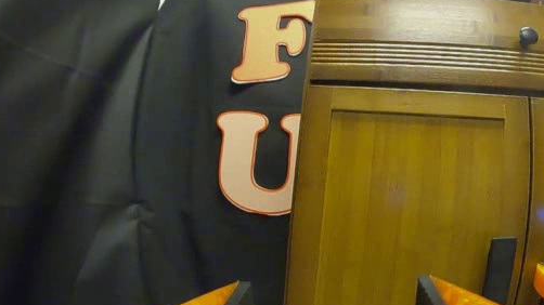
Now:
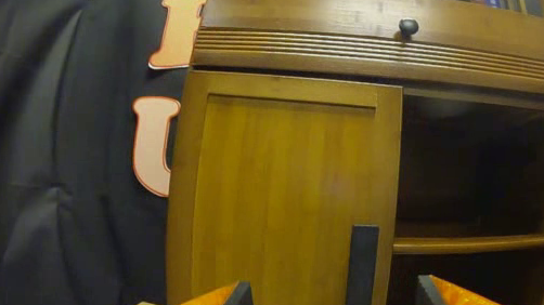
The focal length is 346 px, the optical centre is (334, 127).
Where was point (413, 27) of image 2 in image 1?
[532, 36]
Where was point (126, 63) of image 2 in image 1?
[205, 77]
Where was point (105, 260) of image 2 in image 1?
[187, 276]
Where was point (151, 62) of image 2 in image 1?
[233, 76]
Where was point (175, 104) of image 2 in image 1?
[264, 119]
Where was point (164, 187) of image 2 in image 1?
[255, 203]
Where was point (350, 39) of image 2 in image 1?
[470, 49]
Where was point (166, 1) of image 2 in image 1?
[243, 14]
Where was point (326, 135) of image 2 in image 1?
[458, 149]
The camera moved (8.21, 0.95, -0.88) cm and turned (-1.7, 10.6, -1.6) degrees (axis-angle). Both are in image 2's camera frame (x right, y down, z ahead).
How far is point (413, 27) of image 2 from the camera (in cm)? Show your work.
Same point in image 1: (532, 36)
Lens distortion: too large to triangulate
Estimated depth ≈ 42.7 cm
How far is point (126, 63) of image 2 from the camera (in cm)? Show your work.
Same point in image 1: (205, 77)
Lens distortion: too large to triangulate
Estimated depth ≈ 92.7 cm
